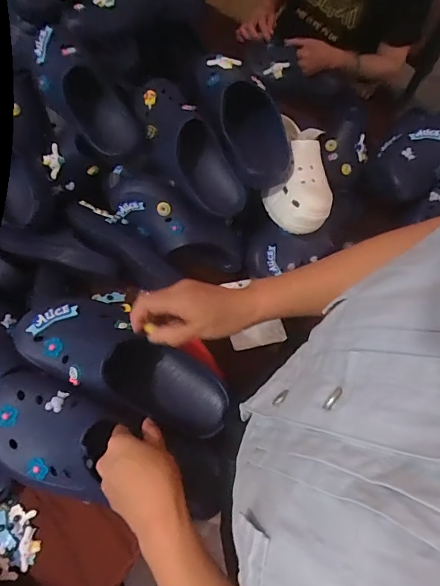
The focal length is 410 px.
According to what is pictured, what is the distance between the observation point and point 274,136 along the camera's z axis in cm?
72.2

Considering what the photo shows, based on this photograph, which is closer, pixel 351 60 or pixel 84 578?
pixel 84 578

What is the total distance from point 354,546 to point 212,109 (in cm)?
68.8

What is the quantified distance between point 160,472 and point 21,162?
2.106 ft

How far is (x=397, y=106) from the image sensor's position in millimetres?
1283

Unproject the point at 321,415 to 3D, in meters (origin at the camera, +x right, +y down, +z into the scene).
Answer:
(0.056, 0.068, 0.229)

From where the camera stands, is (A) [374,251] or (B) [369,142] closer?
(A) [374,251]

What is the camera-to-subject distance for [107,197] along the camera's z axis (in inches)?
34.40

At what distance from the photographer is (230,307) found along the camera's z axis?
45.0 centimetres

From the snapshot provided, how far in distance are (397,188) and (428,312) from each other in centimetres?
76.6

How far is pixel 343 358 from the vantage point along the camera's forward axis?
0.241m

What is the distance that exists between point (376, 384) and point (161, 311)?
0.899ft

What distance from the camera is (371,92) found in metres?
1.200

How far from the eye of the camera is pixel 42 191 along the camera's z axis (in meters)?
0.789

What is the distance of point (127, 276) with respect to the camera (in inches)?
32.70

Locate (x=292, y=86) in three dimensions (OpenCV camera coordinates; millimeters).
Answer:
(188, -534, 1070)

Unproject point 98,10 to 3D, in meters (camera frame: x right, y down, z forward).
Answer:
(-0.229, -0.534, 0.782)

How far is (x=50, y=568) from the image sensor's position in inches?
27.11

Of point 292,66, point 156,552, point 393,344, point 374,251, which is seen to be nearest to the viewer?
point 393,344

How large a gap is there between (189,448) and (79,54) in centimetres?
64.2

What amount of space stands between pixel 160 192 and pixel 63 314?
0.331 m

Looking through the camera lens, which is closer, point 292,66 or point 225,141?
point 225,141

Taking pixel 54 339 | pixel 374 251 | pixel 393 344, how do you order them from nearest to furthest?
pixel 393 344 < pixel 374 251 < pixel 54 339
